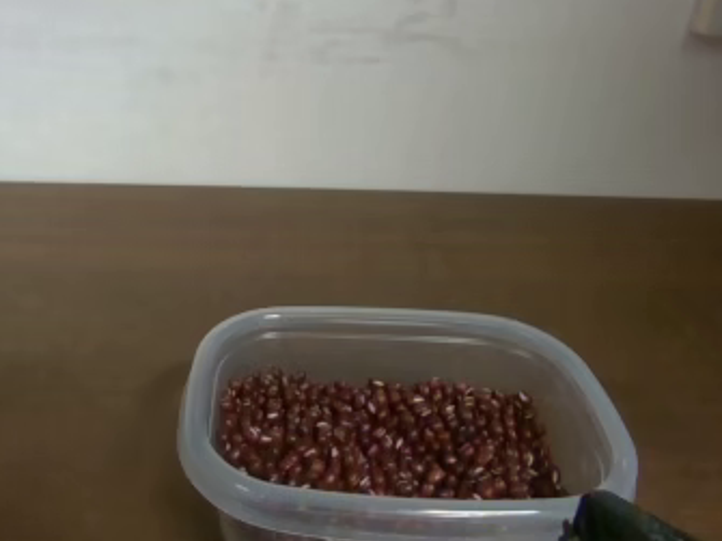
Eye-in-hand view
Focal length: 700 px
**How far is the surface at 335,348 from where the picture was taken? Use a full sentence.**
The surface at 335,348 sits 32.0 cm from the camera.

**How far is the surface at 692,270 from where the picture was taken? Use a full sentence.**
The surface at 692,270 sits 55.4 cm from the camera.

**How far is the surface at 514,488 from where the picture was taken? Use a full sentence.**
The surface at 514,488 sits 28.0 cm from the camera.

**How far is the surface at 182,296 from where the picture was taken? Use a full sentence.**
The surface at 182,296 sits 45.5 cm from the camera.

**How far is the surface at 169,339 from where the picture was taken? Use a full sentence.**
The surface at 169,339 sits 41.0 cm from the camera.

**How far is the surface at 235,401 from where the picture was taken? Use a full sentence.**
The surface at 235,401 sits 29.1 cm from the camera.

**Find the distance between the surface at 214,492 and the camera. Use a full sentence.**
The range from the camera to the surface at 214,492 is 22.6 cm.

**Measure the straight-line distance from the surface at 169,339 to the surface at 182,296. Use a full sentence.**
Measured in 3D, the distance from the surface at 169,339 to the surface at 182,296 is 5.1 cm.

